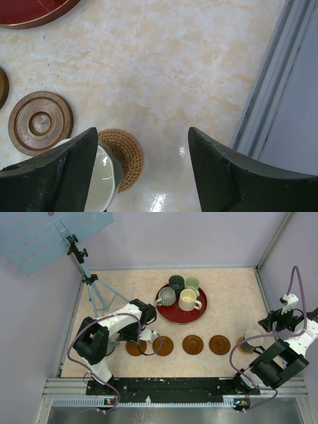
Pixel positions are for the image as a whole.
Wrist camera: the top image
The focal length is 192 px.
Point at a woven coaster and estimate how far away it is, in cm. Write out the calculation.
Position in the image: (128, 155)
Opposite edges: (114, 129), (134, 183)
Size in the image = sqrt((134 - 114)^2 + (183 - 129)^2) = 58 px
True size ≈ 9.0 cm
Distance from the camera = focal length * true size / size in the image = 192 * 9.0 / 58 = 29.8 cm
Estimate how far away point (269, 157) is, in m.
0.314
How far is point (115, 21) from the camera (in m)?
0.348
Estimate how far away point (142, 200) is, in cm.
29.5
